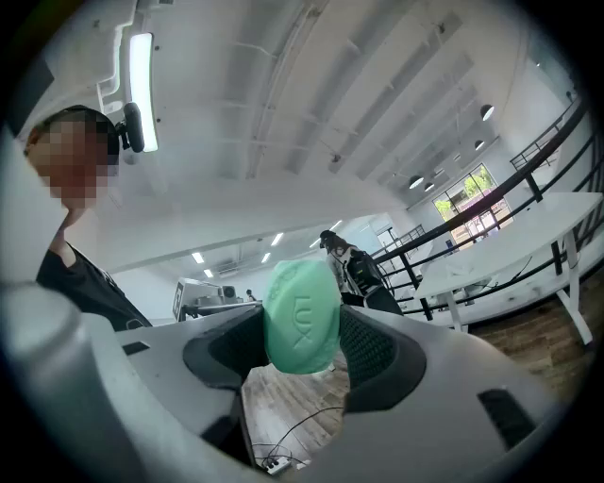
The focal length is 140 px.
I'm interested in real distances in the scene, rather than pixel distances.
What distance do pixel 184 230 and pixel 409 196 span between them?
945.7 centimetres

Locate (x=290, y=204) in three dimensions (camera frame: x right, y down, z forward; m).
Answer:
(-0.276, -0.850, 3.352)

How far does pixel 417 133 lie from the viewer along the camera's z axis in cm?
352.1

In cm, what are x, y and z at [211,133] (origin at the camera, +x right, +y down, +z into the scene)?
(-154.8, -183.5, 189.0)

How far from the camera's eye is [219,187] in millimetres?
2663

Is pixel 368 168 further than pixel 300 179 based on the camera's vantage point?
Yes

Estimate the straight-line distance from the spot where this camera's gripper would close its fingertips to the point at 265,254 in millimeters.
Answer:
7060

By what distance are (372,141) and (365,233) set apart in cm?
416.8

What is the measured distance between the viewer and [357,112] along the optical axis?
9.201ft

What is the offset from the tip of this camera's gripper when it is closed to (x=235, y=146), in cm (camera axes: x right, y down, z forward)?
(-127.2, -185.4, 223.1)

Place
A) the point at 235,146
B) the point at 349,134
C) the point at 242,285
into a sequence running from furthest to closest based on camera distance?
1. the point at 242,285
2. the point at 349,134
3. the point at 235,146

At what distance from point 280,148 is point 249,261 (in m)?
5.420

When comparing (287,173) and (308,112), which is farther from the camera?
(287,173)

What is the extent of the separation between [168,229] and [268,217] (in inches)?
77.59

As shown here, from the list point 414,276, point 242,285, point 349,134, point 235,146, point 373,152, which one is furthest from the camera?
point 242,285

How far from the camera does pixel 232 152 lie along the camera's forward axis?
7.934ft

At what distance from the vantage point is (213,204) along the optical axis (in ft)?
8.293

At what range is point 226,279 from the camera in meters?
6.452

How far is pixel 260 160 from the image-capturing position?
8.668ft

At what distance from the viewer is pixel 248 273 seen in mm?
6969

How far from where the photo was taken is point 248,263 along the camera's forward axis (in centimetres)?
675.8

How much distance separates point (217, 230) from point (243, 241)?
0.547m

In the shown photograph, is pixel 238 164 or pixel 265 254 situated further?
pixel 265 254

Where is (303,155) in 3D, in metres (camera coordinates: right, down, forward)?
(0.042, -2.132, 3.299)

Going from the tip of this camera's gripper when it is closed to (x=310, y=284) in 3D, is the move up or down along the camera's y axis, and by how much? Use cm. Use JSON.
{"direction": "up", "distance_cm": 2.2}

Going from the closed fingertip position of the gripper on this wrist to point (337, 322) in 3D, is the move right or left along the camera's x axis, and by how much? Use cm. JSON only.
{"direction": "right", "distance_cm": 3.3}

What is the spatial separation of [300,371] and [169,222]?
3154 mm
